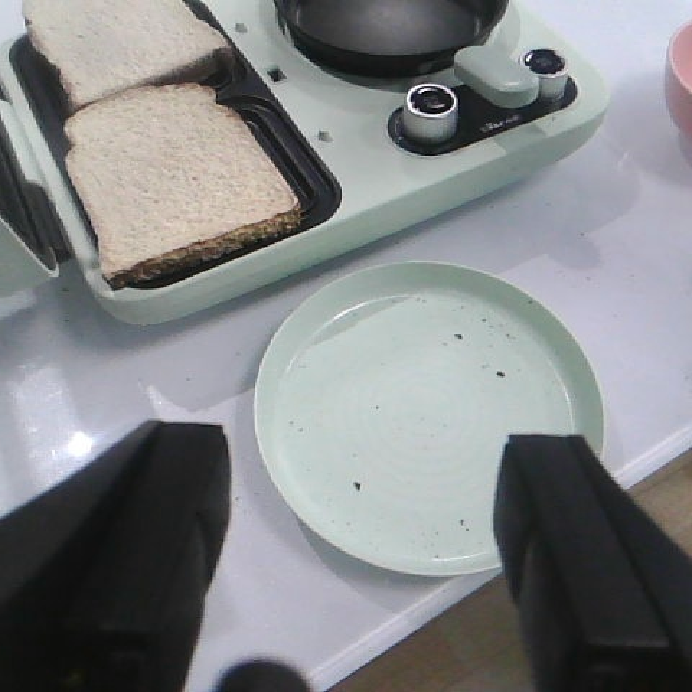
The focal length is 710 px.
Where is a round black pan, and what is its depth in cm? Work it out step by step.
Position in the image: (358, 36)
Edges: (291, 38), (486, 38)
Apparent size = 486 - 291 = 195 px
True size ≈ 13.0 cm
Distance = focal length · true size / apparent size = 710 · 13.0 / 195 = 47.3 cm
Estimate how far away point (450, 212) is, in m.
0.481
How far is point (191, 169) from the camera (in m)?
0.400
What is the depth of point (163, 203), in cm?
38.4
